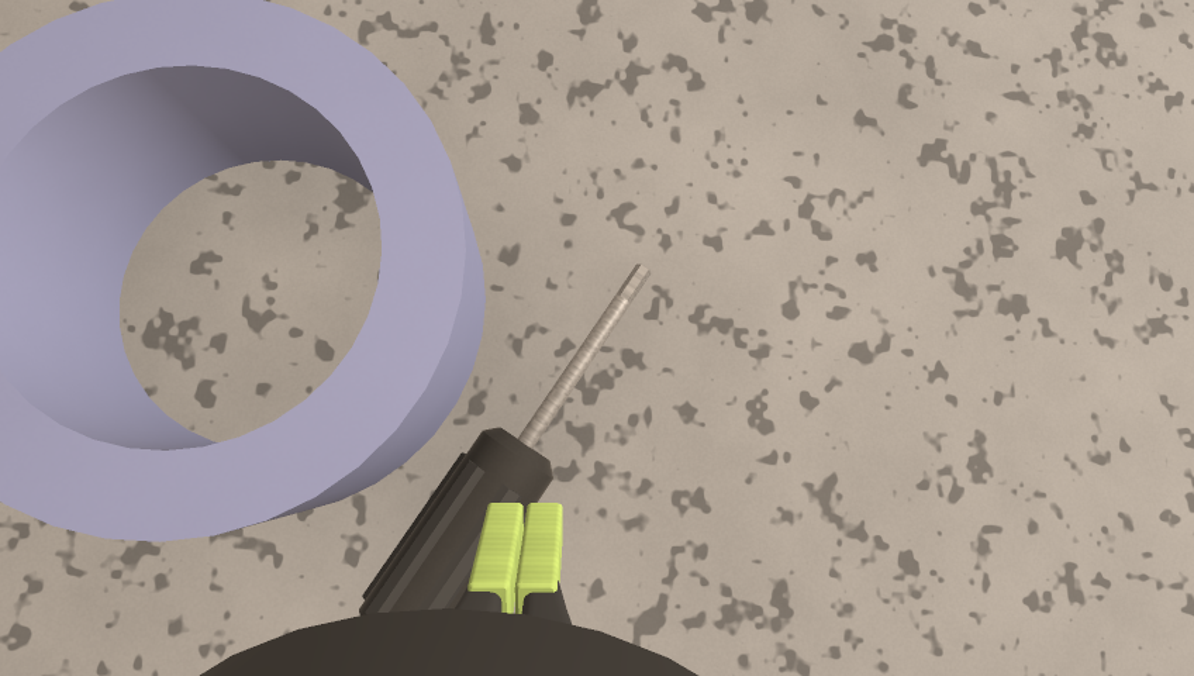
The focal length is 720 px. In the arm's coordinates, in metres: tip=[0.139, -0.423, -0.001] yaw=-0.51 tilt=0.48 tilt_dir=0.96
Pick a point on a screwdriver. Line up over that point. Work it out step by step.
Screwdriver: at (478, 482)
Spot straight below the gripper: (530, 502)
Gap right in the picture ~ -0.012 m
Gap up in the picture ~ 0.005 m
Picture right, in the arm's axes = (cos(yaw), sin(yaw)) = (cos(-0.51), sin(-0.51)) = (0.873, -0.488)
Picture up, in the arm's axes = (-sin(yaw), cos(yaw)) = (0.488, 0.873)
Move = gap right * picture right + gap up * picture up = -0.012 * (0.873, -0.488) + 0.005 * (0.488, 0.873) = (-0.008, 0.010) m
Target = tip + move = (0.139, -0.423) + (-0.008, 0.010) = (0.131, -0.413) m
Length of the move = sqrt((-0.008)**2 + 0.010**2) = 0.013 m
Lined up to begin with (within 0.02 m)? 0.013 < 0.02, so yes
